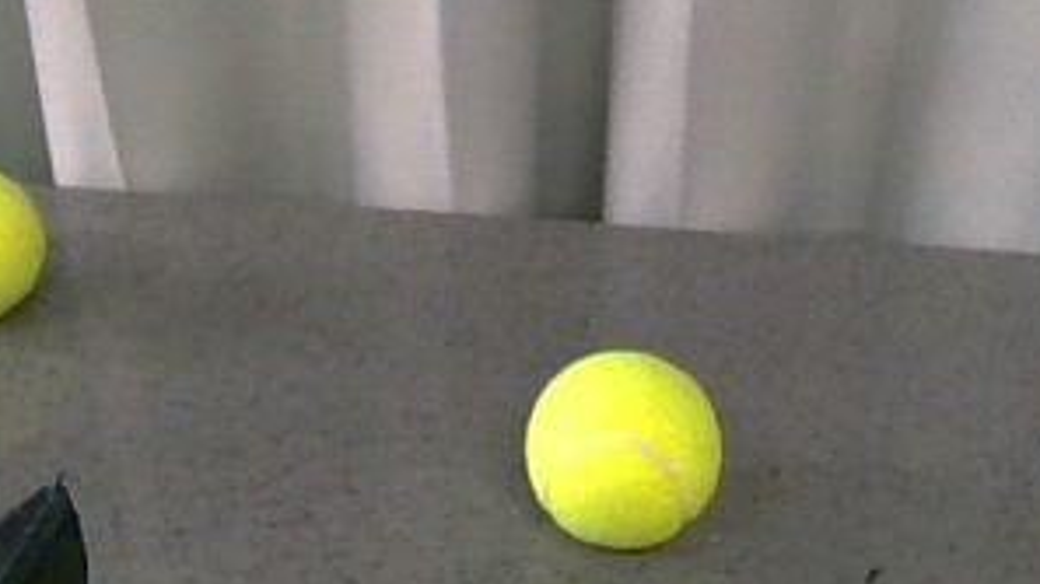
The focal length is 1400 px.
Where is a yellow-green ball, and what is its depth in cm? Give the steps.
Position in the image: (625, 442)
Edges: (623, 351), (623, 547)
Size in the image = 547 − 351 = 196 px
Actual size ≈ 6.5 cm
Depth = focal length × actual size ÷ size in the image = 1400 × 6.5 ÷ 196 = 46.4 cm
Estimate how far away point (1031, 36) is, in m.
0.614
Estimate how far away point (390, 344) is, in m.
0.589
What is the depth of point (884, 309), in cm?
62.0
